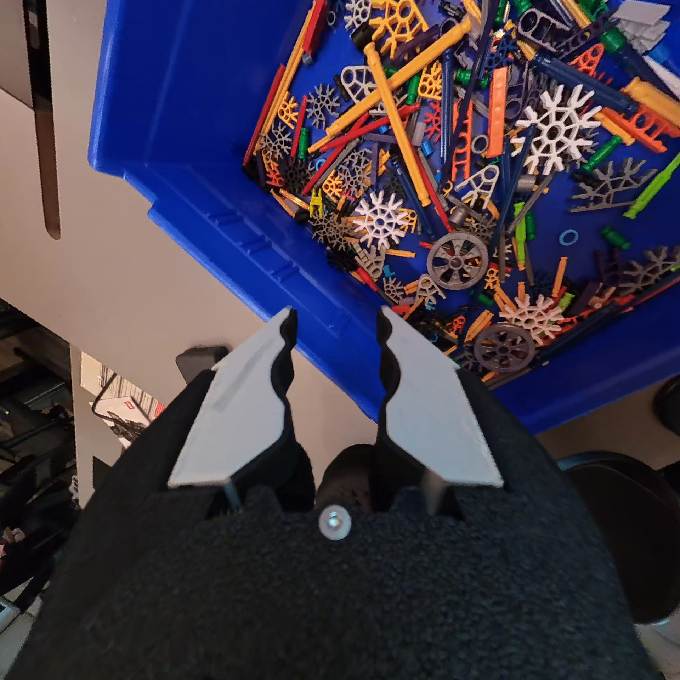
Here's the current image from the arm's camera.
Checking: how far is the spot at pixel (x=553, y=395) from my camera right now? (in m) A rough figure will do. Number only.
0.18
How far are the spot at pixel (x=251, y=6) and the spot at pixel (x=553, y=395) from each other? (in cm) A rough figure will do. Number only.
27
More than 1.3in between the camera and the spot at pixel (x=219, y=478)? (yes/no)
Yes
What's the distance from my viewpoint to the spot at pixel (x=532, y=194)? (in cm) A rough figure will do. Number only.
17
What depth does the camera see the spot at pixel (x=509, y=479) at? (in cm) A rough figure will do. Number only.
6
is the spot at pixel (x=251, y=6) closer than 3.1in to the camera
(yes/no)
No
